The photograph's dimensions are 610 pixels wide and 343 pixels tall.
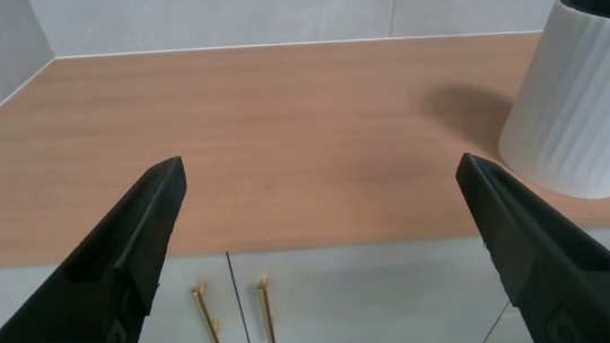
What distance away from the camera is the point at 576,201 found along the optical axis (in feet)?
1.43

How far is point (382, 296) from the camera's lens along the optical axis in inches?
19.98

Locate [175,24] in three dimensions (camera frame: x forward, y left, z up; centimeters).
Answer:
(83.6, 29.4, 33.5)

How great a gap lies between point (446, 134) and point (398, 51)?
1.233 feet

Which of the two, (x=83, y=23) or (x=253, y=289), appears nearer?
(x=253, y=289)

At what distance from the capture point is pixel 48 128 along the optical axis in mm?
587

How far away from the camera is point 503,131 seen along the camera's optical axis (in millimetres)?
516

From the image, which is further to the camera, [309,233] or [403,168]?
[403,168]

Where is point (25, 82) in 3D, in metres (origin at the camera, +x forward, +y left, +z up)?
(0.727, 0.566, 0.180)

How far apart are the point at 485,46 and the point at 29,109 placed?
955mm

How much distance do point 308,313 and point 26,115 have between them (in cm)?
58.5

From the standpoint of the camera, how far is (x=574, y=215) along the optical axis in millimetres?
416

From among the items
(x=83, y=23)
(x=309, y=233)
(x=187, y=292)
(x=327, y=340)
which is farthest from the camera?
(x=83, y=23)

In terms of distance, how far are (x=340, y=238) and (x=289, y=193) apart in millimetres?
91

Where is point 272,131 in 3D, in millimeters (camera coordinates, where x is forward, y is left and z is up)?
(569, 50, 62)

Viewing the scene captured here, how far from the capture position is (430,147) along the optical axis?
0.53m

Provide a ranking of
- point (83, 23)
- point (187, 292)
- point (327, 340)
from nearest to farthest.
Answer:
point (187, 292), point (327, 340), point (83, 23)

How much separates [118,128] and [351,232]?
0.42 m

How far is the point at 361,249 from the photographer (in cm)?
43.0

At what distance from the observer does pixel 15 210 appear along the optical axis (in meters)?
0.43

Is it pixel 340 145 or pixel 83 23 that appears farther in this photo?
pixel 83 23

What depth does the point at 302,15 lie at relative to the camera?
2.804ft

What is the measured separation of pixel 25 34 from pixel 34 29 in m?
0.03
